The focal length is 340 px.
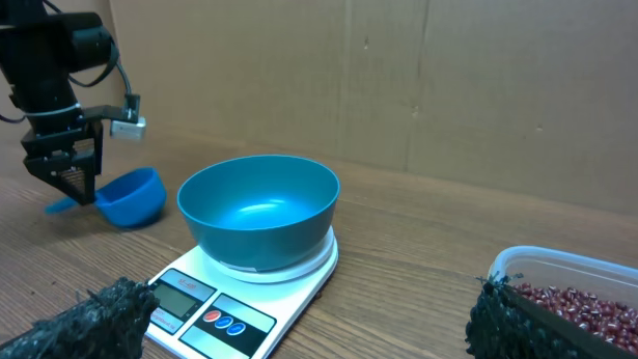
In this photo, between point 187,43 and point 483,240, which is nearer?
point 483,240

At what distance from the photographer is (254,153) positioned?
28.92 inches

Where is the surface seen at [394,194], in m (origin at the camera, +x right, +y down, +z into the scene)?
(0.125, 0.025, 0.558)

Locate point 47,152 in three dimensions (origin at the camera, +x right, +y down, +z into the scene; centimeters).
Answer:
(-32.0, -3.2, 38.8)

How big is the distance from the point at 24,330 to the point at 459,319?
41.0cm

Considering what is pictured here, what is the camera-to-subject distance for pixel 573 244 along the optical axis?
43.5 centimetres

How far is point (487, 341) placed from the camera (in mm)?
91

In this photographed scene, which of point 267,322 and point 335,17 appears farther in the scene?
point 335,17

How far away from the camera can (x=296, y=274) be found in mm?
333

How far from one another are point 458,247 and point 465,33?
13.00 inches

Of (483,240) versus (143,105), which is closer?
(483,240)

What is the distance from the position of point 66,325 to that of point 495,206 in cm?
56.2

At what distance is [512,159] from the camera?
552 millimetres

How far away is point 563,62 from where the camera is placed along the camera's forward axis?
18.78 inches

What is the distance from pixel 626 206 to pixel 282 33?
0.645m

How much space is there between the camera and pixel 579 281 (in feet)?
0.966

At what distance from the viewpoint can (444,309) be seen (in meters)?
0.337

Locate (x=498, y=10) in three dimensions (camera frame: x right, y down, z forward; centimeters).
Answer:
(26.4, -24.8, 49.1)

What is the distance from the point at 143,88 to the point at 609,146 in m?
1.018

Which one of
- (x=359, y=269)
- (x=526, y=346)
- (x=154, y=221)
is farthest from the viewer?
(x=154, y=221)

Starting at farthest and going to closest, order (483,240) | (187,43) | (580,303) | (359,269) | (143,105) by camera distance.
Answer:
(143,105), (187,43), (483,240), (359,269), (580,303)

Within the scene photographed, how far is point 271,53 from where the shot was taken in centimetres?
68.9

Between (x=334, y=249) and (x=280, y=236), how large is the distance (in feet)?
0.357
